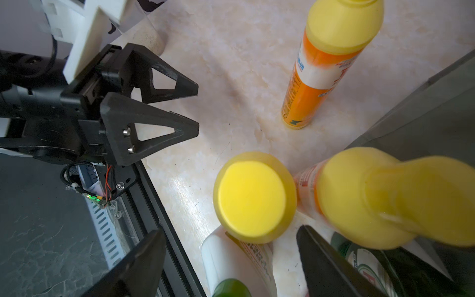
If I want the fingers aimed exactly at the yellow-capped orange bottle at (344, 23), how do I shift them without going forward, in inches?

3.1 inches right, 4.2 inches up

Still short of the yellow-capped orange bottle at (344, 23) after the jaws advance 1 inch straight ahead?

yes

